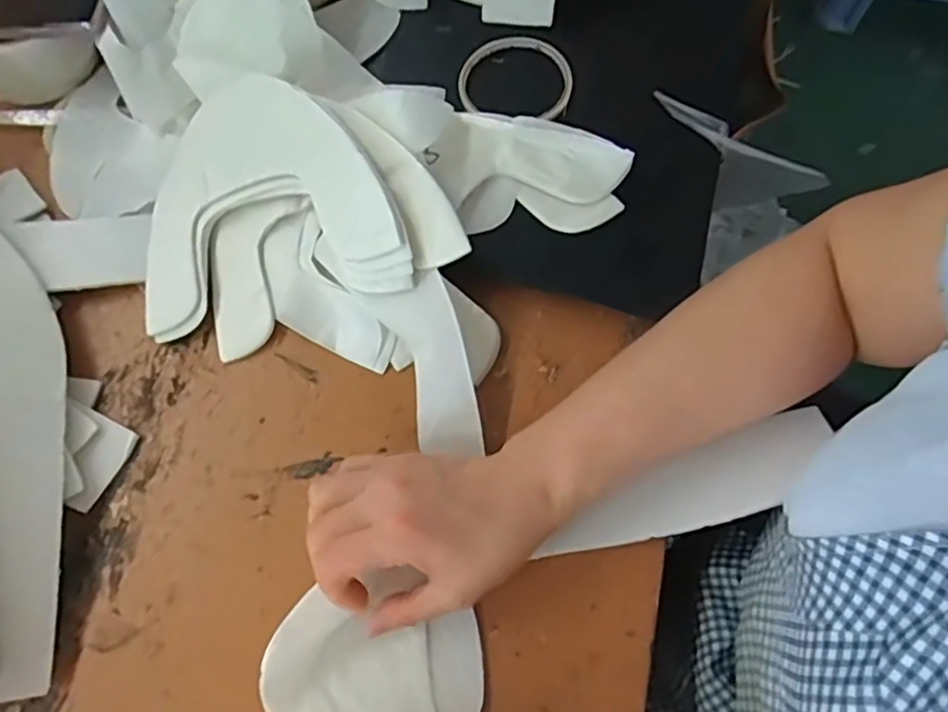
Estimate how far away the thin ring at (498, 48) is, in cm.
50.6
